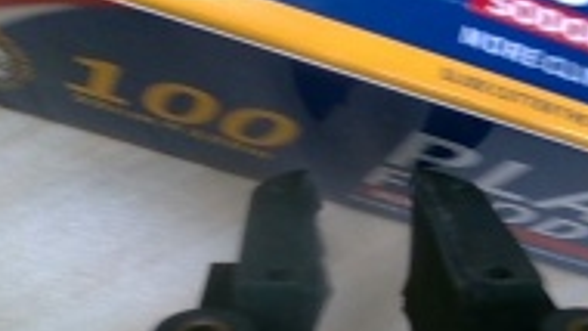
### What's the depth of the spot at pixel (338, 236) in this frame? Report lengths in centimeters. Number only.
12.5

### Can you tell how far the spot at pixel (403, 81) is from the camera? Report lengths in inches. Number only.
3.1

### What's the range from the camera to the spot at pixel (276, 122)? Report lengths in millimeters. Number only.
87

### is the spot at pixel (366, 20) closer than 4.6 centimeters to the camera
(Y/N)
N.

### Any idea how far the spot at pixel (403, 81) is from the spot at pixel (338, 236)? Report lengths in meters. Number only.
0.052

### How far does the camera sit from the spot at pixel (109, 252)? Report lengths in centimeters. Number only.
11.7

